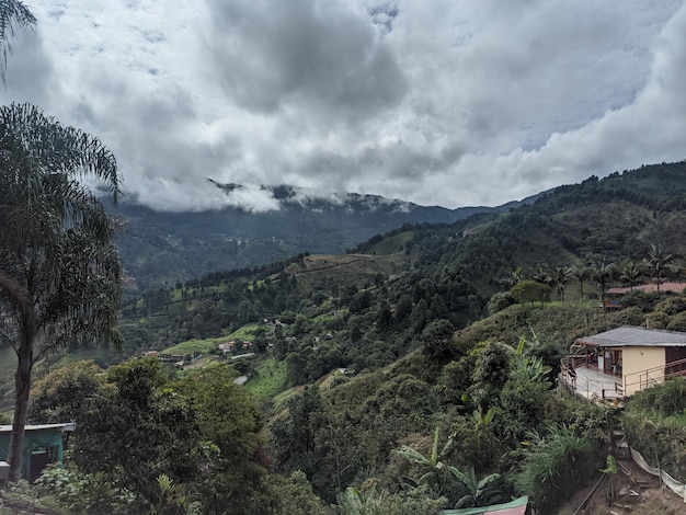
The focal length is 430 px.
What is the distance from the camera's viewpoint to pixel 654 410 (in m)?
12.9

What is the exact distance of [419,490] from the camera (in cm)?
1347

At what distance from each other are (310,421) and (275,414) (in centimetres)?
2413

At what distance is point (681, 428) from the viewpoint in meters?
11.3

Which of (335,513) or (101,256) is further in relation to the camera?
(335,513)

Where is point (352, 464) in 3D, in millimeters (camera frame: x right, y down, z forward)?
(416, 9230, 19297)

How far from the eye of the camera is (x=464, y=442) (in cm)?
1566

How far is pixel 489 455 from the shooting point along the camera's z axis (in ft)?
51.0

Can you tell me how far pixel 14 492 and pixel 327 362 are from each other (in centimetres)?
5792

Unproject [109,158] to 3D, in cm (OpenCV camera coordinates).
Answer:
(-498, -211, 920)

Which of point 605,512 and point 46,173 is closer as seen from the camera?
point 46,173

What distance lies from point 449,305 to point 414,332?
32.3 feet

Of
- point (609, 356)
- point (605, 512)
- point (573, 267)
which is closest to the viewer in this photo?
point (605, 512)

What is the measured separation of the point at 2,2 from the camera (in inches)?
289

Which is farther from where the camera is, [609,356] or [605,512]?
[609,356]

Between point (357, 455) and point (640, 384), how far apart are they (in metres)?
11.7

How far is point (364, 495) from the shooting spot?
14.0 m

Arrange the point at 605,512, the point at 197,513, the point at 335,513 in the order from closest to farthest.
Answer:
the point at 197,513 → the point at 605,512 → the point at 335,513

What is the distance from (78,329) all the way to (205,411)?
5296mm

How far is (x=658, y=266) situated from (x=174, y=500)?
46.6m

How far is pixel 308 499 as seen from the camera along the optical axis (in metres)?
13.2

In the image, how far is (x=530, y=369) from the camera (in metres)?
18.7

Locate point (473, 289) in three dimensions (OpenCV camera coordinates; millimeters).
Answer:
(21794, 5380, 71875)
